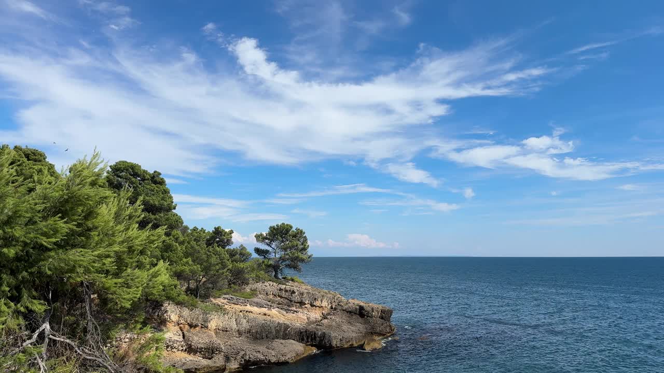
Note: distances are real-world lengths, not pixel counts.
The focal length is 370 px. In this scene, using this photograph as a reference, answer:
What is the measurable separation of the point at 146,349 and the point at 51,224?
1096cm

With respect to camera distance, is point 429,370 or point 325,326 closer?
point 429,370

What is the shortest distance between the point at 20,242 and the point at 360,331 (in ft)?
138

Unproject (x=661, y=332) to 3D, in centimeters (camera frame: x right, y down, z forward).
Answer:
(4851, 2160, 5525)

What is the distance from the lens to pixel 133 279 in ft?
76.1

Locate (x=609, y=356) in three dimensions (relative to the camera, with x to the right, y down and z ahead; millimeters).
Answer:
(32533, 19896, 43906)

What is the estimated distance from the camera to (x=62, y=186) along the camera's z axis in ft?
64.3

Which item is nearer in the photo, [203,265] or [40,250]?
[40,250]

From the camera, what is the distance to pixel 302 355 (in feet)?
142

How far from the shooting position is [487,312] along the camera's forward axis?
234ft

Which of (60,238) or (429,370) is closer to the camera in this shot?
(60,238)

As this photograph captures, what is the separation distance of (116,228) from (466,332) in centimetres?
4967

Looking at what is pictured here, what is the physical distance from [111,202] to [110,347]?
940 cm

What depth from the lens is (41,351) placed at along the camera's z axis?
16.8 m

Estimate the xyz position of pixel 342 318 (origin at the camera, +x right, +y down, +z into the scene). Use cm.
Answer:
(153, 1905, 5409)

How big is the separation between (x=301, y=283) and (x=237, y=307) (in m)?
30.1

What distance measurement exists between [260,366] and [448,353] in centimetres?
2262

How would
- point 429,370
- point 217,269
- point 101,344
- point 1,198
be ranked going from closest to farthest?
1. point 1,198
2. point 101,344
3. point 429,370
4. point 217,269

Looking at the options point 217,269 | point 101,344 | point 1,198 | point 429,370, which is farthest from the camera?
point 217,269

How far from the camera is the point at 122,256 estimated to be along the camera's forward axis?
76.9 feet

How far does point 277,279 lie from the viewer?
74.9 metres

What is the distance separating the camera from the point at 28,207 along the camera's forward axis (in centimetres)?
1764

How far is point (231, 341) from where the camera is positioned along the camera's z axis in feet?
133
